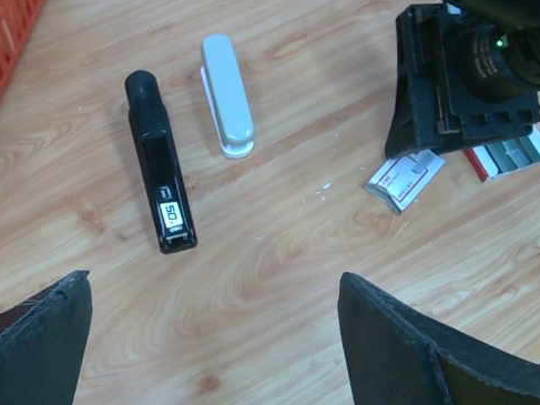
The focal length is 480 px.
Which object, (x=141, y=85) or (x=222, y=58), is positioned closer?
(x=141, y=85)

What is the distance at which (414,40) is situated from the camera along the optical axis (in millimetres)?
358

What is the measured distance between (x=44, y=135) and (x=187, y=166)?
13.8cm

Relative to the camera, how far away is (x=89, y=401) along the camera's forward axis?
0.34 meters

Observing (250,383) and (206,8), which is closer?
(250,383)

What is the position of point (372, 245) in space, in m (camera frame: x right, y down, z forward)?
(0.086, 0.037, 0.419)

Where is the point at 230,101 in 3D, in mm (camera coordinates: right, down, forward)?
(-35, -86, 413)

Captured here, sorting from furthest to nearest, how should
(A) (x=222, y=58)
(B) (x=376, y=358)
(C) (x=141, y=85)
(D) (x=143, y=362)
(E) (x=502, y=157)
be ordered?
(E) (x=502, y=157), (A) (x=222, y=58), (C) (x=141, y=85), (D) (x=143, y=362), (B) (x=376, y=358)

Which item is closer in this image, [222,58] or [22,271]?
[22,271]

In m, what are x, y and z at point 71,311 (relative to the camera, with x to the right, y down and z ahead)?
(-0.052, 0.029, 0.120)

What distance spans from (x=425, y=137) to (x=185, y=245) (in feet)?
0.66

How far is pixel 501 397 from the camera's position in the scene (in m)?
0.07

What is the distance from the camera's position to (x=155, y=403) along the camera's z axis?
0.35 m

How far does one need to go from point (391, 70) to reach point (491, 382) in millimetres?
460

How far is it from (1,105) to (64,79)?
0.07m

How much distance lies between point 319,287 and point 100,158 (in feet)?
0.74

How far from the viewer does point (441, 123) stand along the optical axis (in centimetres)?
35.0

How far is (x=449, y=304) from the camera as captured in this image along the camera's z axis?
0.41 m

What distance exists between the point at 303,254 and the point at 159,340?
138mm

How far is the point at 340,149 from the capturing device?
0.45 metres

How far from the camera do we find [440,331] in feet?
0.33

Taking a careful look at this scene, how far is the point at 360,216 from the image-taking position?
1.407ft

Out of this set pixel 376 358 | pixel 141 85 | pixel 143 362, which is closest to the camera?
pixel 376 358
